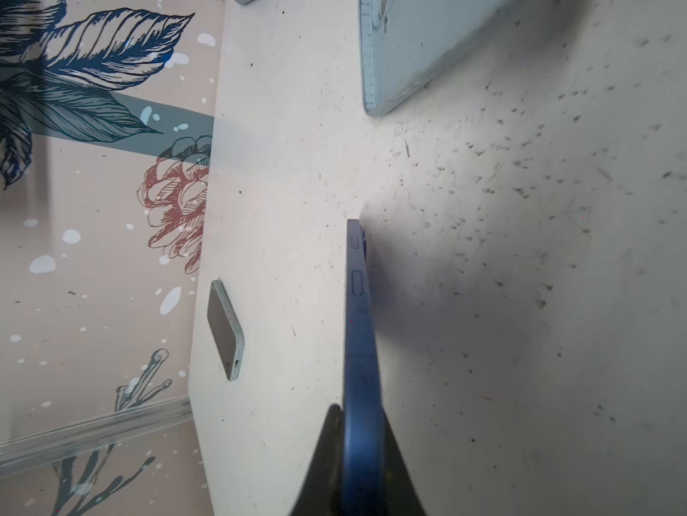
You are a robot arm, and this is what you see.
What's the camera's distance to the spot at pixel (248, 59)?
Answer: It's about 39.1 cm away.
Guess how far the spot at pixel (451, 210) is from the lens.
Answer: It's 14.4 cm away.
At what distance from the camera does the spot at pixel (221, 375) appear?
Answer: 48.3 cm from the camera.
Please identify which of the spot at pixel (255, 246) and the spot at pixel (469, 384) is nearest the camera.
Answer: That's the spot at pixel (469, 384).
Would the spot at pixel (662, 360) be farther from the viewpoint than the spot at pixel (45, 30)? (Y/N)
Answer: N
